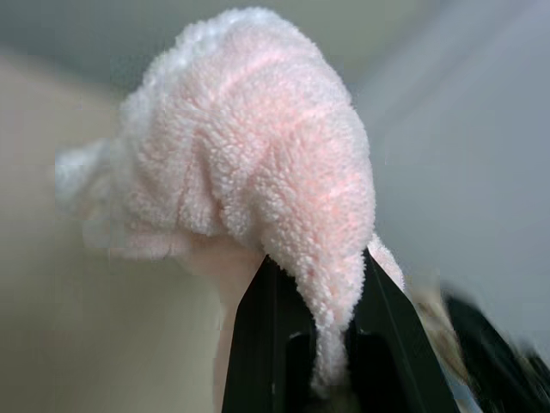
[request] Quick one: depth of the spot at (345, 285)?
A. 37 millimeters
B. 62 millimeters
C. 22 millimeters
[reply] B
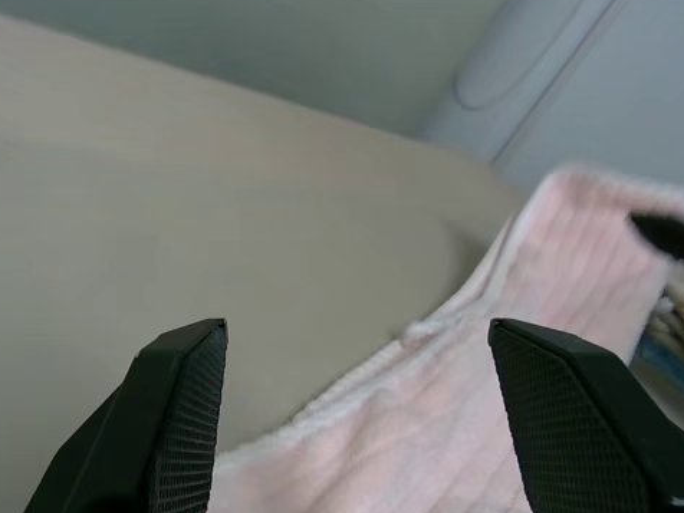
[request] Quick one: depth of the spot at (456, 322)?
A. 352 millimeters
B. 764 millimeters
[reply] A
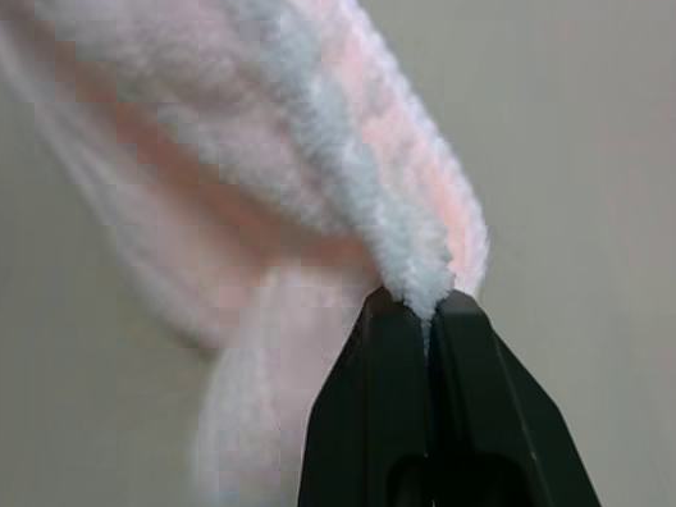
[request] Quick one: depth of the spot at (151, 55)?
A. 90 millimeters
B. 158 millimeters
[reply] A
